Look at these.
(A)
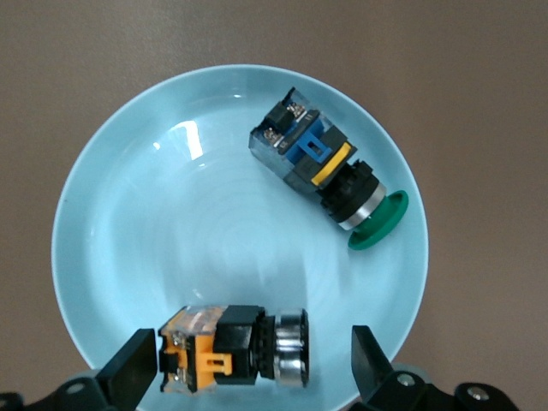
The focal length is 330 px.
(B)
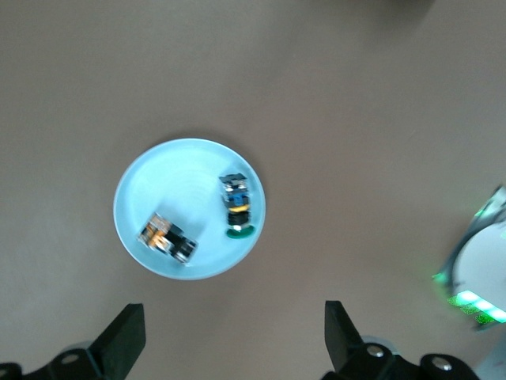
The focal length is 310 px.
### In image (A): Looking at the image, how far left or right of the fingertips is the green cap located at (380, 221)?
Something like 0.059 metres to the right.

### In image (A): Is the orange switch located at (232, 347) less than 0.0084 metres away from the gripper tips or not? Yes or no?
no

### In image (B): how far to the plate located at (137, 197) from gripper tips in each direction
Go 0.135 metres to the left, 0.038 metres up and 0.216 metres forward.

